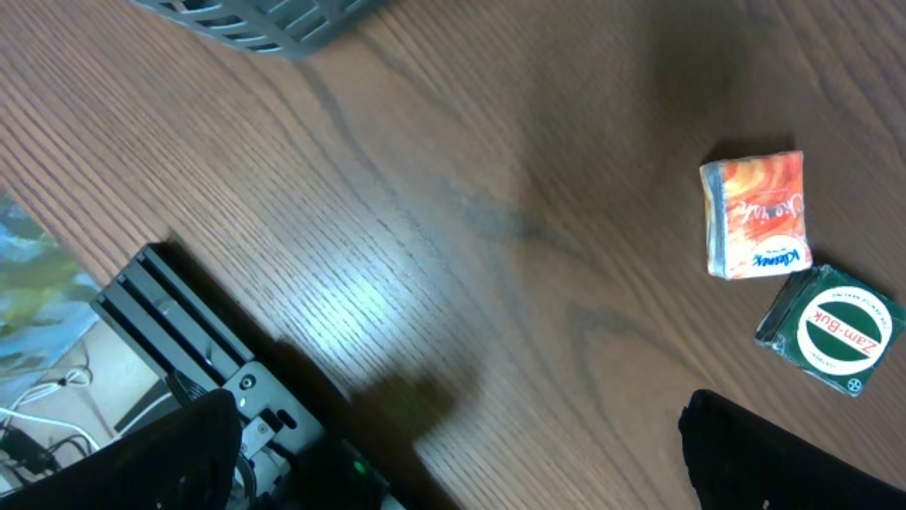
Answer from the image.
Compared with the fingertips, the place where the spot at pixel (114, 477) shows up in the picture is lower.
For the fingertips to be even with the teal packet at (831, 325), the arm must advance 16.5 centimetres.
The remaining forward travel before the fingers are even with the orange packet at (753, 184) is 19.2 centimetres.
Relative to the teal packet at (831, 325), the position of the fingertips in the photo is lower.
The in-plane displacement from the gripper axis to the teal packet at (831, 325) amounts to 23.3 centimetres to the right and 9.0 centimetres down.
